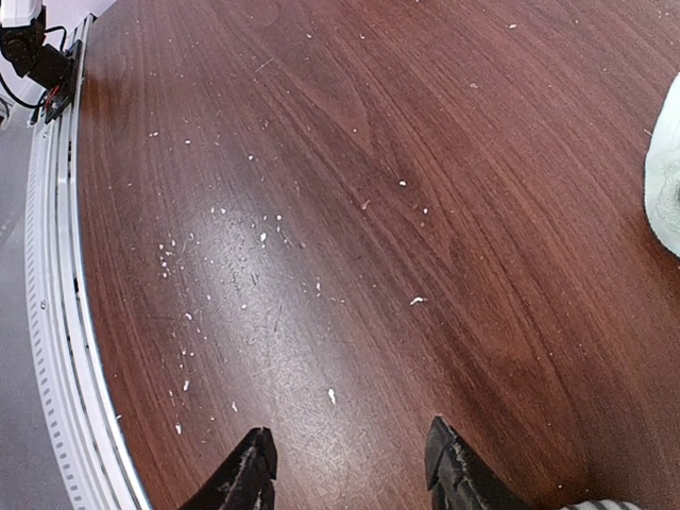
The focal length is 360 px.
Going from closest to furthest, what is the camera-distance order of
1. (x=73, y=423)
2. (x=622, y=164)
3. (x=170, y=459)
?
(x=622, y=164), (x=170, y=459), (x=73, y=423)

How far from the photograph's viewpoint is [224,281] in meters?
0.22

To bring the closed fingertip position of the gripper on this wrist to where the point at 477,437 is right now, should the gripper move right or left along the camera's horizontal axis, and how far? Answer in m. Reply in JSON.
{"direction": "right", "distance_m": 0.065}

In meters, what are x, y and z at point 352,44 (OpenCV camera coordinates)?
(0.005, -0.158, 0.241)

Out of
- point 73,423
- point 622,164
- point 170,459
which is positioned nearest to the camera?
point 622,164

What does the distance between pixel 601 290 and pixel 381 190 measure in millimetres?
135

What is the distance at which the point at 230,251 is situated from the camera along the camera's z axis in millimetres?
226

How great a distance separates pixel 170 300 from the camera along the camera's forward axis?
0.765ft

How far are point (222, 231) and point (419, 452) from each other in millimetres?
181

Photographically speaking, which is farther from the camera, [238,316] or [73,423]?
[73,423]

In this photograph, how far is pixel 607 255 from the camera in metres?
0.16

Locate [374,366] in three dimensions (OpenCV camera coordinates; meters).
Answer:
(0.015, 0.059, 0.182)

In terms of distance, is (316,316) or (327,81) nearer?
(316,316)

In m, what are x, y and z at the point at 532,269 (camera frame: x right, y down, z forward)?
(0.096, 0.008, 0.168)

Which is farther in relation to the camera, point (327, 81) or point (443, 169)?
point (327, 81)

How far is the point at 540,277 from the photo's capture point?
6.54 inches

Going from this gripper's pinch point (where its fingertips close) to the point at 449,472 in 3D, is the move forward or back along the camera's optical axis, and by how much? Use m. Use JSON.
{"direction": "back", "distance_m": 0.025}

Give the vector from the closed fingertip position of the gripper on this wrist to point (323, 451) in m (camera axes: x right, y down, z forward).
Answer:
(-0.014, 0.054, 0.085)

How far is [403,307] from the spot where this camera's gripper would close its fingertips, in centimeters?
10.0

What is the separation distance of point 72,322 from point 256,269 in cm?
21.4

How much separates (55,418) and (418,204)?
38.0cm

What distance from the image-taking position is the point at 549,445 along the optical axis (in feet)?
0.47

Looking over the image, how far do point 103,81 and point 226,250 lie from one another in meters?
0.36

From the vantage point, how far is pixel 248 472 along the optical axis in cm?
6.7

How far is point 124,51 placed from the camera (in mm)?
368

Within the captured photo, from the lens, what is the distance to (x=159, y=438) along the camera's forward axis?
210 mm

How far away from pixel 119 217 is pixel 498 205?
0.974 ft
